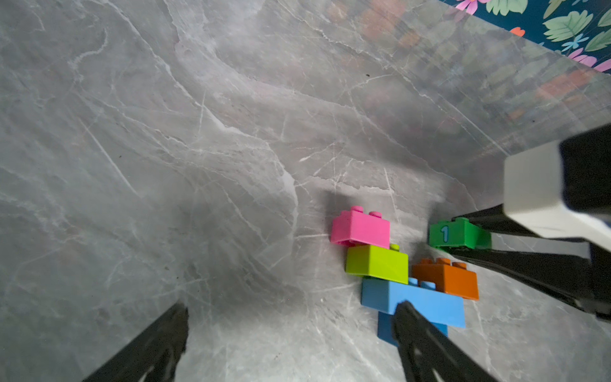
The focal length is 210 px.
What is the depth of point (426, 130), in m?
0.242
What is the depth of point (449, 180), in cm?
23.0
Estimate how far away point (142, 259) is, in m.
0.136
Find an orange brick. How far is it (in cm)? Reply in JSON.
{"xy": [455, 280], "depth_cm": 15.8}
